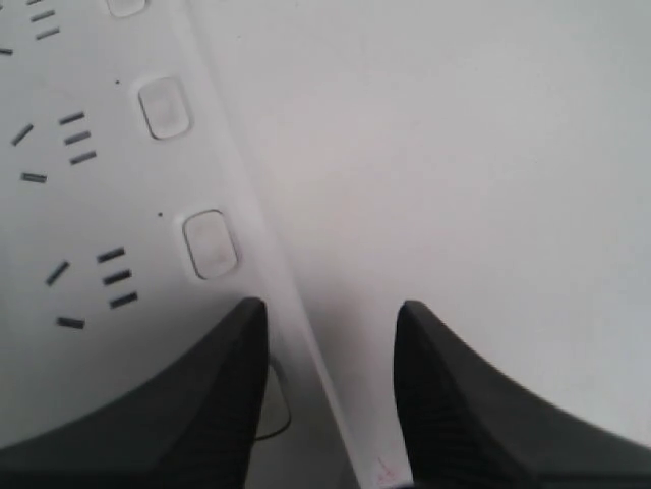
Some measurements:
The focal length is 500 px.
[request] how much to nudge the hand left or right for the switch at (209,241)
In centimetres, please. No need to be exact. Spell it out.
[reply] Left three centimetres
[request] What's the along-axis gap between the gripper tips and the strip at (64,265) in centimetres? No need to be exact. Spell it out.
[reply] Two centimetres
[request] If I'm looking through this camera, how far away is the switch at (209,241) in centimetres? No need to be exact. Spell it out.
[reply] Fourteen centimetres
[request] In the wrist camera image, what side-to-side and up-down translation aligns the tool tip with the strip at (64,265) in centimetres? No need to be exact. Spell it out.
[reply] Left seven centimetres, up two centimetres
